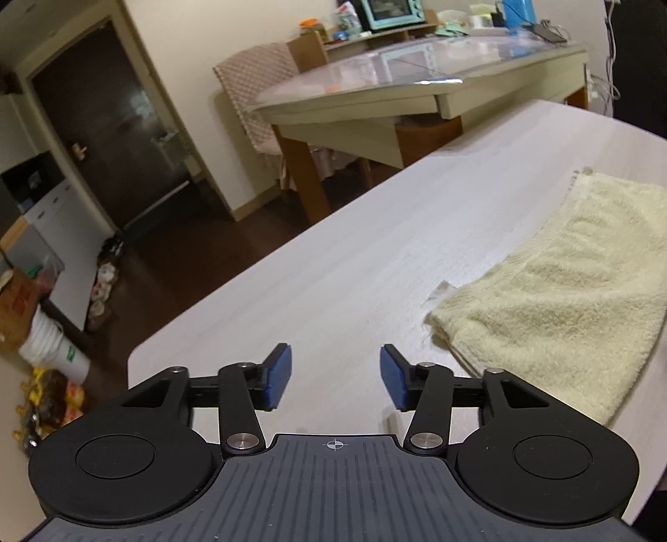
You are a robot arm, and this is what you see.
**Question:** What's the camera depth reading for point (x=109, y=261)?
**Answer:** About 209.5 centimeters.

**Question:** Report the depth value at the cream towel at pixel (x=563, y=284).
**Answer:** About 19.3 centimeters.

